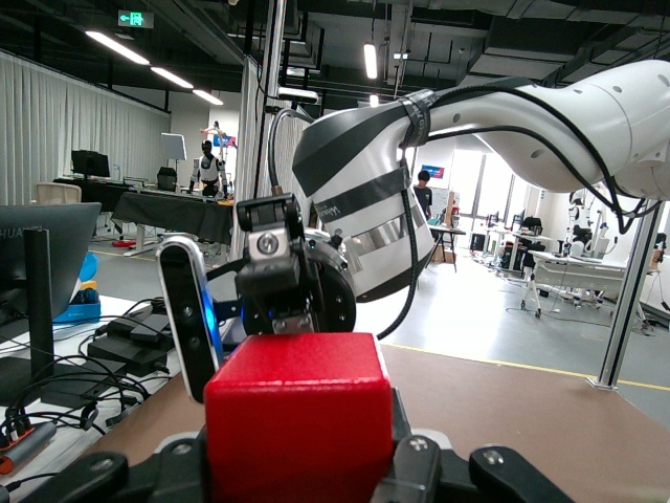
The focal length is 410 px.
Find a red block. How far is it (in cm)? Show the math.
Pixel: (298, 409)
Endpoints: (206, 418), (391, 418)
Size in pixels = 391 − 206 = 185 px
Actual size ≈ 5.0 cm
Depth = focal length × actual size / size in pixels = 410 × 5.0 / 185 = 11.1 cm
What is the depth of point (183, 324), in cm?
24.9
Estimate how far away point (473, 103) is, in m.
0.40
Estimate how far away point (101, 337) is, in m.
1.08
